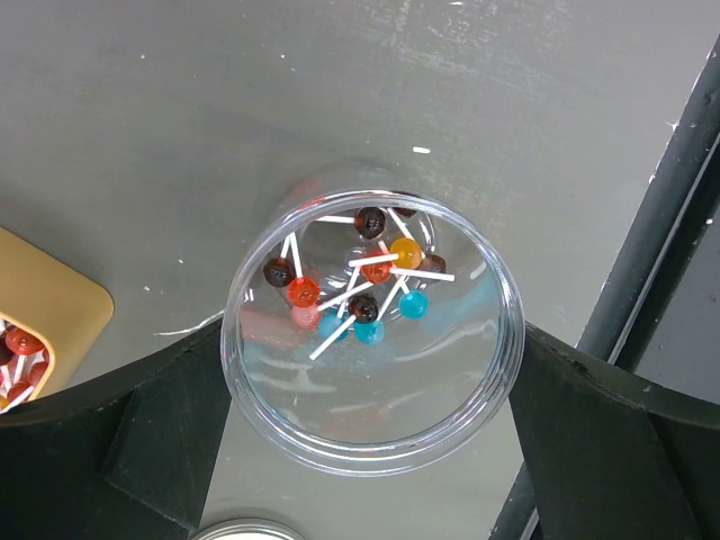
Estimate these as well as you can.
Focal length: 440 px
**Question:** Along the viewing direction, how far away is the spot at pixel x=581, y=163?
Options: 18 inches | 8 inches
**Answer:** 8 inches

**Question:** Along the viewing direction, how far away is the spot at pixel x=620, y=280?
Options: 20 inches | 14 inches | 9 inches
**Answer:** 9 inches

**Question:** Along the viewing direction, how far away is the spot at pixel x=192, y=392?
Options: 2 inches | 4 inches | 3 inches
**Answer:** 4 inches

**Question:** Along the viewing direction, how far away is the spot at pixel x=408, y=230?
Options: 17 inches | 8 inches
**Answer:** 8 inches

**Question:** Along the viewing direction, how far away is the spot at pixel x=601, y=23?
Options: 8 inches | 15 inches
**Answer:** 8 inches

